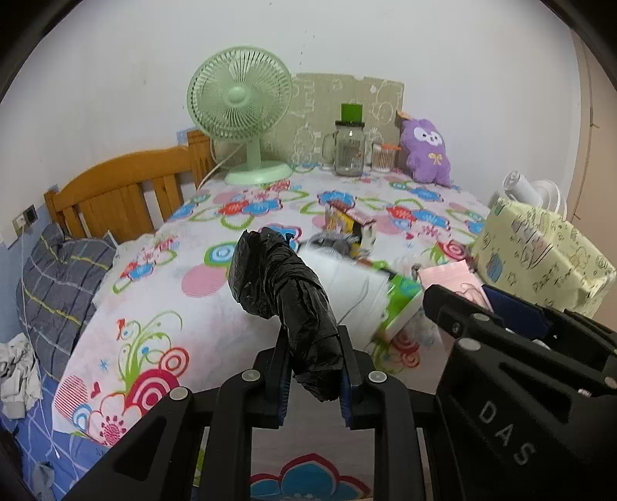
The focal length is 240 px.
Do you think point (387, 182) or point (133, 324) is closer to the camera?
point (133, 324)
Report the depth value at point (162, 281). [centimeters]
24.4 cm
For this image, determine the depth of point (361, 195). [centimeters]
44.3 cm
